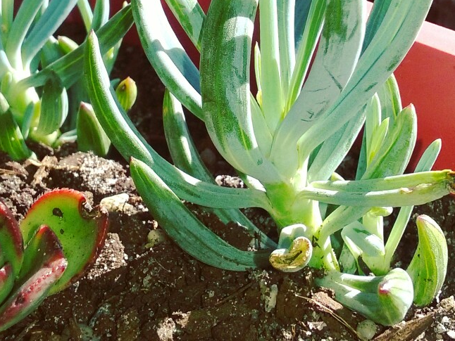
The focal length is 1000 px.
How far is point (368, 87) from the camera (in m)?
0.297
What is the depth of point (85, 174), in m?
0.387
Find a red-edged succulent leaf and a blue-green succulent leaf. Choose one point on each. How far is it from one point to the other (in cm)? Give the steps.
Red-edged succulent leaf: pixel (69, 229), depth ≈ 32.6 cm
Blue-green succulent leaf: pixel (233, 68), depth ≈ 28.7 cm
Offset across the image ≈ 7.6 cm
Depth offset = 32.6 - 28.7 = 3.9 cm
Distance = sqrt(offset across the image^2 + depth offset^2) = sqrt(7.6^2 + 3.9^2) = 8.5 cm
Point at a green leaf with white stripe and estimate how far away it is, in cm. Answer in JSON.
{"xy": [330, 40], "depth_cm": 27.9}
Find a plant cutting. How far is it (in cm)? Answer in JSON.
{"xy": [289, 95], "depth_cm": 32.3}
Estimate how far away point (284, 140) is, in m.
0.310
